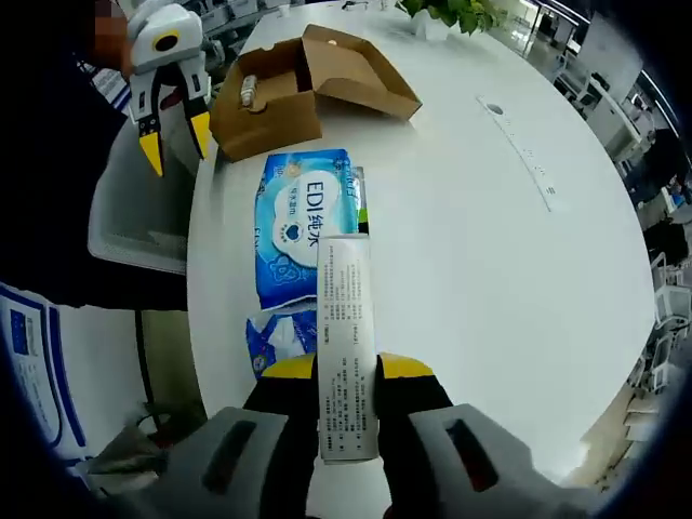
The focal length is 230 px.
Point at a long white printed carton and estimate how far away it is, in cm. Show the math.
Location: (348, 346)
Edges: (316, 349), (374, 348)
Size in the image = √((374 - 316)² + (349 - 348)²) = 58 px
True size ≈ 2.6 cm
Depth = focal length × true size / size in the image = 230 × 2.6 / 58 = 10.3 cm
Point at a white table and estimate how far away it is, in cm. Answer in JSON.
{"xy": [487, 249], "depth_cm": 24.9}
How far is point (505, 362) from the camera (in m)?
0.205
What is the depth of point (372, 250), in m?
0.258
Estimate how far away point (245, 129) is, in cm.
26.0
